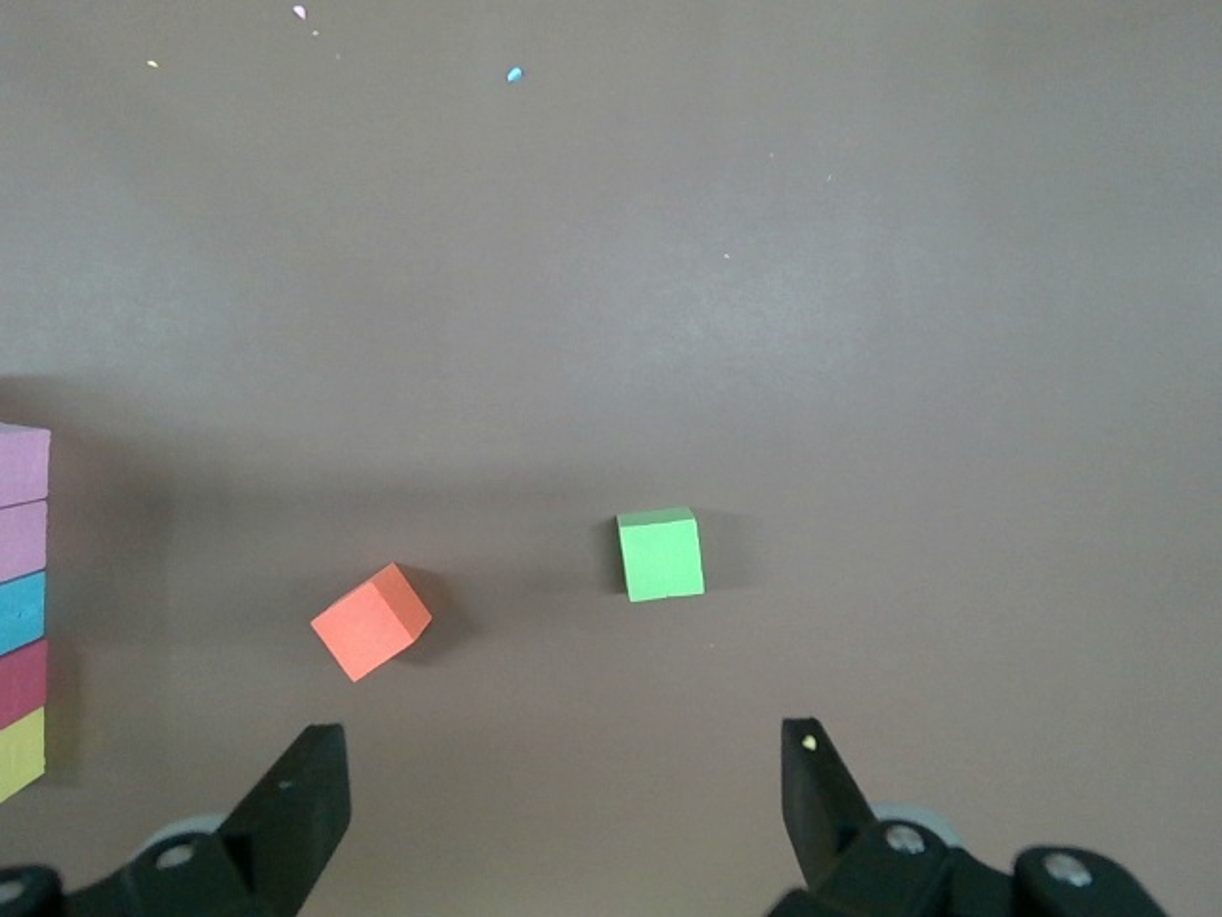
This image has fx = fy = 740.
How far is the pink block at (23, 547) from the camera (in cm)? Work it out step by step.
Physical size ≈ 5.8 cm
Edge pixels: (23, 505), (23, 574)
Size in pixels = 574 − 505 = 69 px
Depth = focal length × physical size ÷ size in pixels = 740 × 5.8 ÷ 69 = 62.2 cm
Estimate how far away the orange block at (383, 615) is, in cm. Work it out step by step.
Physical size ≈ 7.7 cm
Edge pixels: (332, 652), (415, 594)
Size in pixels = √((415 − 332)² + (652 − 594)²) = 101 px
Depth = focal length × physical size ÷ size in pixels = 740 × 7.7 ÷ 101 = 56.4 cm
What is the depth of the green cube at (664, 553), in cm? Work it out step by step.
Physical size ≈ 5.8 cm
Edge pixels: (624, 558), (699, 550)
Size in pixels = √((699 − 624)² + (558 − 550)²) = 75 px
Depth = focal length × physical size ÷ size in pixels = 740 × 5.8 ÷ 75 = 57.2 cm
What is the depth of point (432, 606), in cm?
63.2
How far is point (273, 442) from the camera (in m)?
0.618
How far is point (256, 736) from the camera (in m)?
0.647
